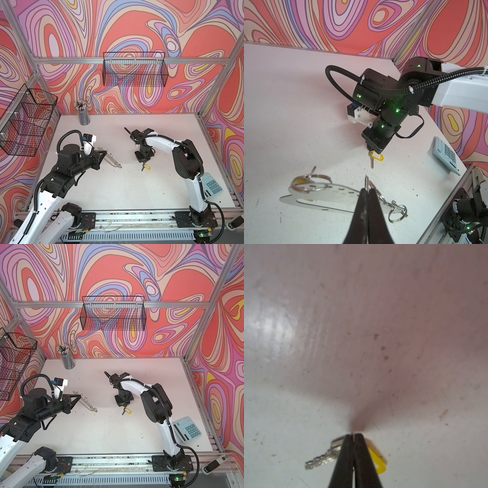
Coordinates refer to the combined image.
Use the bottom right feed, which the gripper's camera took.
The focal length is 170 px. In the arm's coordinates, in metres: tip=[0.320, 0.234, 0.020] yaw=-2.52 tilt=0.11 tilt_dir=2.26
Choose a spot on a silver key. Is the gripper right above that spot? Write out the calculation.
Silver key: at (321, 458)
Going straight down, the gripper lands at: (349, 430)
Offset right in the picture ≈ -0.019 m
Offset up in the picture ≈ -0.034 m
Picture right, in the arm's axes = (cos(yaw), sin(yaw)) = (cos(-2.52), sin(-2.52)) = (-0.813, -0.582)
Picture up, in the arm's axes = (-sin(yaw), cos(yaw)) = (0.582, -0.813)
Move = offset right * picture right + offset up * picture up = -0.019 * (-0.813, -0.582) + (-0.034) * (0.582, -0.813) = (-0.004, 0.039) m
Target = tip + move = (0.320, 0.234) + (-0.004, 0.039) = (0.316, 0.273) m
Length of the move = sqrt((-0.004)^2 + 0.039^2) = 0.039 m
Lined up (within 0.02 m)? 0.039 >= 0.02, so no
